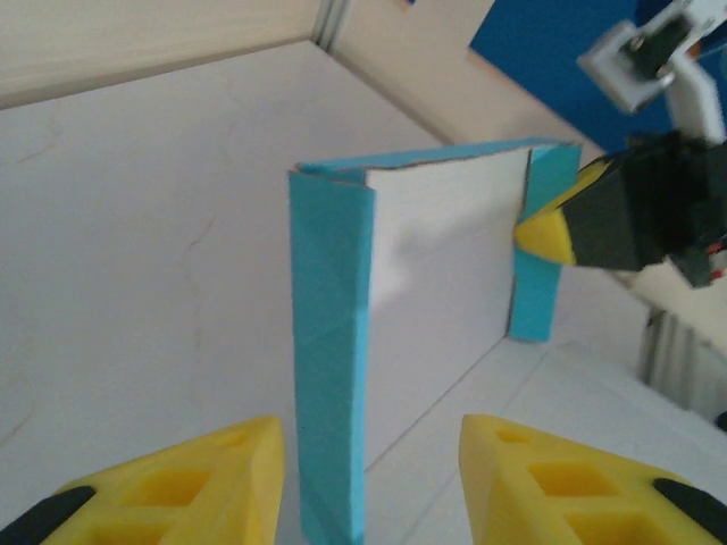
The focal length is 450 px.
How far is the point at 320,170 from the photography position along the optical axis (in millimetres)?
117

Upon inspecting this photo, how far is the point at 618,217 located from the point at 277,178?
0.387 m

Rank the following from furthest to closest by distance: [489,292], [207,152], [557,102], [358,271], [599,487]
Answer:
[557,102] > [207,152] > [489,292] > [358,271] > [599,487]

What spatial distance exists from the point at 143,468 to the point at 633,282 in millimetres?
782

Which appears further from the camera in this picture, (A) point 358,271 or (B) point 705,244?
(B) point 705,244

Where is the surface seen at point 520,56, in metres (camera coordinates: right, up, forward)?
(0.226, 0.312, 0.641)

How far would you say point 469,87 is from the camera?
0.702 metres

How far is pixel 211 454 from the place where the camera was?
0.073m

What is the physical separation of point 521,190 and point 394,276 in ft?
0.395

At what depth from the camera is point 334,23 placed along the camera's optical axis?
76.2cm

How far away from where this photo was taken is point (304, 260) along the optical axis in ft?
0.407

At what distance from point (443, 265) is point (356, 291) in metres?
0.111

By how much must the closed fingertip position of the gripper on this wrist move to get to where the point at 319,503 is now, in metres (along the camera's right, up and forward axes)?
(-0.016, -0.041, 0.053)

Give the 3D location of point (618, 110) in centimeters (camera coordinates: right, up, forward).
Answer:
(34.7, 22.0, 60.4)

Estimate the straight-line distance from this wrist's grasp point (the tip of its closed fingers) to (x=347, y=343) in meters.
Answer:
0.032

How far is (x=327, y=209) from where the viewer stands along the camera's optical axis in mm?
114

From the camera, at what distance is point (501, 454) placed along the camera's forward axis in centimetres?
7.1

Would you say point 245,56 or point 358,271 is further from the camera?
point 245,56

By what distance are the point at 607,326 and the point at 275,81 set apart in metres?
0.582

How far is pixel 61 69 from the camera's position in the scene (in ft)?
1.552

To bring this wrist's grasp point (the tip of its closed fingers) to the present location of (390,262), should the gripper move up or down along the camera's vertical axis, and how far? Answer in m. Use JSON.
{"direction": "up", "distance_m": 0.038}

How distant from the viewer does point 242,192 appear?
0.493m

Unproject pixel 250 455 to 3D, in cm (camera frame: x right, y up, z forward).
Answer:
(-1.9, -3.0, 7.3)

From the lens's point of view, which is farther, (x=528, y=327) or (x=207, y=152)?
(x=207, y=152)

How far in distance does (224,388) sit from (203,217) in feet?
0.602

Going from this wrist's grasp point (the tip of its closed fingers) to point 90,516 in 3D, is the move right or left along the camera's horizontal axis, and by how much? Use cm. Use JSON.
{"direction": "left", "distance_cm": 3.7}

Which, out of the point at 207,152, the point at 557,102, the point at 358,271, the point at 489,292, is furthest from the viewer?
the point at 557,102
